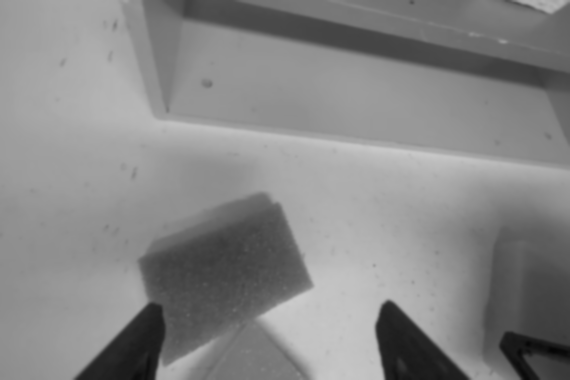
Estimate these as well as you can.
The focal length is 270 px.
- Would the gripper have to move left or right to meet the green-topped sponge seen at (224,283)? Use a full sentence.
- Aligning the TCP with the green-topped sponge seen at (224,283) requires a shift to the left.
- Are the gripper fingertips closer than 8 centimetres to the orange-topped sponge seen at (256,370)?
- no
